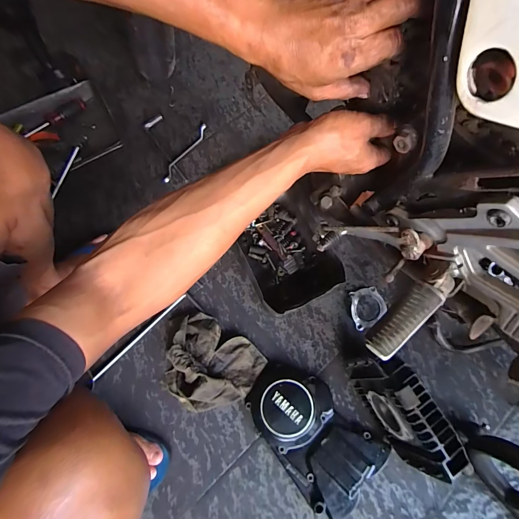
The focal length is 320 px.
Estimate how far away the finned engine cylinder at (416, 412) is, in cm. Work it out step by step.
Edge pixels: (361, 359), (451, 483)
Real size ≈ 25.0 cm
Size in the image = sqrt((451 - 361)^2 + (483 - 359)^2) = 153 px
Depth = focal length * real size / size in the image = 320 * 25.0 / 153 = 52.3 cm
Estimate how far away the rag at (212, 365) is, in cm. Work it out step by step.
Edge pixels: (171, 341), (250, 389)
Real size ≈ 17.8 cm
Size in the image = sqrt((250 - 171)^2 + (389 - 341)^2) = 92 px
Depth = focal length * real size / size in the image = 320 * 17.8 / 92 = 61.9 cm
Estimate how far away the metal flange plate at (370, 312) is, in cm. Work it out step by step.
Edge pixels: (360, 288), (372, 326)
Real size ≈ 8.4 cm
Size in the image = sqrt((372 - 360)^2 + (326 - 288)^2) = 40 px
Depth = focal length * real size / size in the image = 320 * 8.4 / 40 = 67.2 cm
